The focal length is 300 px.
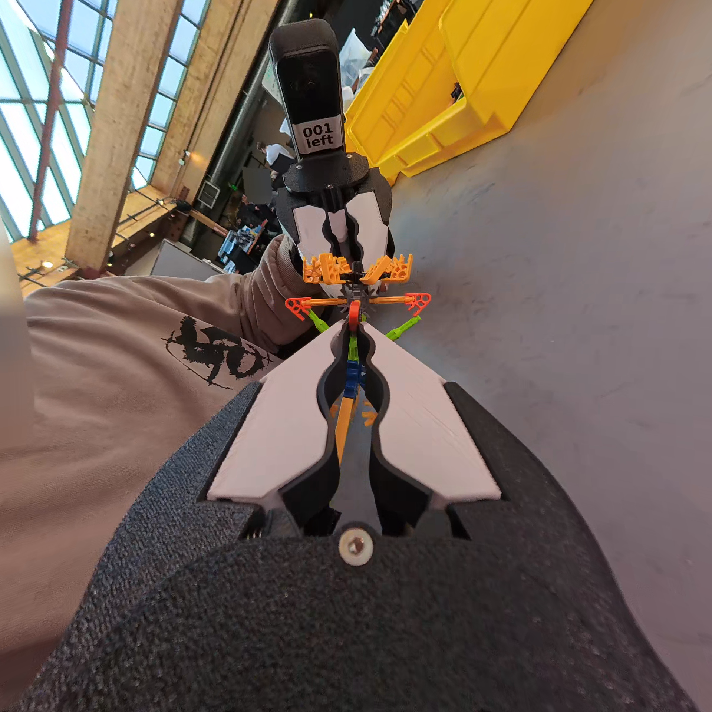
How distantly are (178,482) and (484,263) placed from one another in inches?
8.61

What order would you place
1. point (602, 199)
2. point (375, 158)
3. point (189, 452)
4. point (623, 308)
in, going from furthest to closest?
1. point (375, 158)
2. point (602, 199)
3. point (623, 308)
4. point (189, 452)

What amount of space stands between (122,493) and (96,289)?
28.0 centimetres

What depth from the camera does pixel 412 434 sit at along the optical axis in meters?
0.08

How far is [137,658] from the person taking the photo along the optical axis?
0.132 ft

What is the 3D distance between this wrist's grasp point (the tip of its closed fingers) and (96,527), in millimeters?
257

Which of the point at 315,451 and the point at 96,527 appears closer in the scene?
the point at 315,451

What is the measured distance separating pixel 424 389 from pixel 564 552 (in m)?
0.05

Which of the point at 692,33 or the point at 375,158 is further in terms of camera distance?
the point at 375,158

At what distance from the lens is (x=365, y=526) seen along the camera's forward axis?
166 millimetres

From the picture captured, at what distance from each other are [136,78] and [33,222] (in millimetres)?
2838

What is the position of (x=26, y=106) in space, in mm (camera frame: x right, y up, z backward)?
(-4811, 3651, -4367)

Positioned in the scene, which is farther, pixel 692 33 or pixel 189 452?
pixel 692 33

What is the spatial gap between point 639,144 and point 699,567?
0.19 metres

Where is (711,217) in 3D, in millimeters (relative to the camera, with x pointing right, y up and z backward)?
(138, 54, -116)

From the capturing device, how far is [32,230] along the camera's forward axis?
15.551ft

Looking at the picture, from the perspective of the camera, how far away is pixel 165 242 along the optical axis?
8.990 feet

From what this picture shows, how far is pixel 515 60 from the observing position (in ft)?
0.80

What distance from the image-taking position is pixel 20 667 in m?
0.18

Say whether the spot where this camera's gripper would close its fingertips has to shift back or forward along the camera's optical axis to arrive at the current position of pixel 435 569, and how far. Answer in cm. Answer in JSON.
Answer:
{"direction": "back", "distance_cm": 10.4}

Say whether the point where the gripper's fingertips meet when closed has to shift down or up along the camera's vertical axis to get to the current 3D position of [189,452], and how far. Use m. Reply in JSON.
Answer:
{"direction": "down", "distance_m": 0.038}

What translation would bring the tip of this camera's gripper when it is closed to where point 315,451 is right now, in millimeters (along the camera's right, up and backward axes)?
(-10, -38, 79)

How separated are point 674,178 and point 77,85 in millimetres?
7510

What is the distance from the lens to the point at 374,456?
0.07 meters

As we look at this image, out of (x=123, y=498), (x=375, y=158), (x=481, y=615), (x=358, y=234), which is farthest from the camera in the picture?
(x=375, y=158)

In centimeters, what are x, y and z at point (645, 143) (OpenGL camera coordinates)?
(14.9, 10.9, -15.4)

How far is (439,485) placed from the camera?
0.217ft
